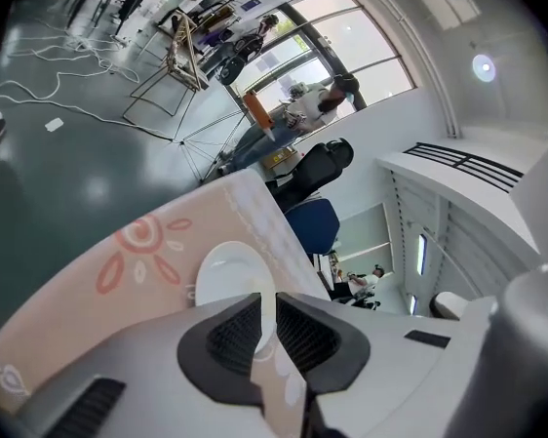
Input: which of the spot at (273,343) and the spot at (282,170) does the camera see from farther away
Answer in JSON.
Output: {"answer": "spot at (282,170)"}
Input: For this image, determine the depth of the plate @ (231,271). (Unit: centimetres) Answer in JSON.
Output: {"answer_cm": 17.9}
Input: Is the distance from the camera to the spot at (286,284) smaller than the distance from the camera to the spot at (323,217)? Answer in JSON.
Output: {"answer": true}
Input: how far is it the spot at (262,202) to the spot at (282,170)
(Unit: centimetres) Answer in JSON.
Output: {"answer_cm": 298.1}
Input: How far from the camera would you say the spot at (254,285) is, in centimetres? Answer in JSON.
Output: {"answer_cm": 20.7}
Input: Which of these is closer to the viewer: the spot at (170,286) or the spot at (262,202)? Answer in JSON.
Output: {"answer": "spot at (170,286)"}
